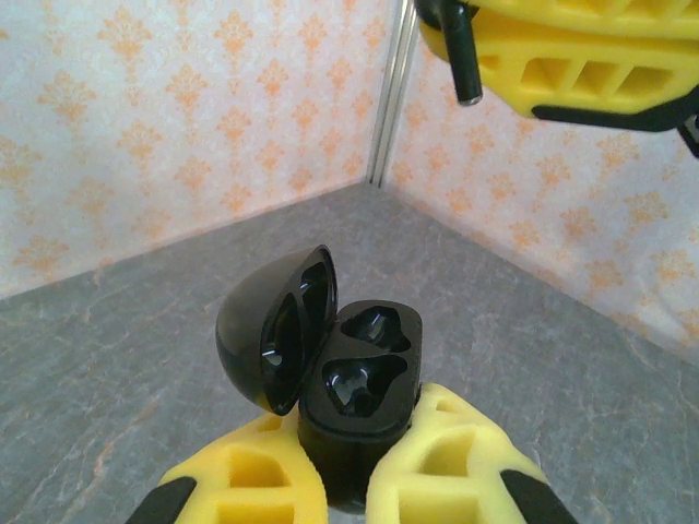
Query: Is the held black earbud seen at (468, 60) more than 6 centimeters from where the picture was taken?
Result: yes
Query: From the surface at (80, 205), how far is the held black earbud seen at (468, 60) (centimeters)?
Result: 57.8 centimeters
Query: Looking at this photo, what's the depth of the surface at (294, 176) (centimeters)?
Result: 79.1 centimeters
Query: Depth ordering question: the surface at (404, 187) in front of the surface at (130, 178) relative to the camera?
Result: no
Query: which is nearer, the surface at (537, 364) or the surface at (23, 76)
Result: the surface at (23, 76)
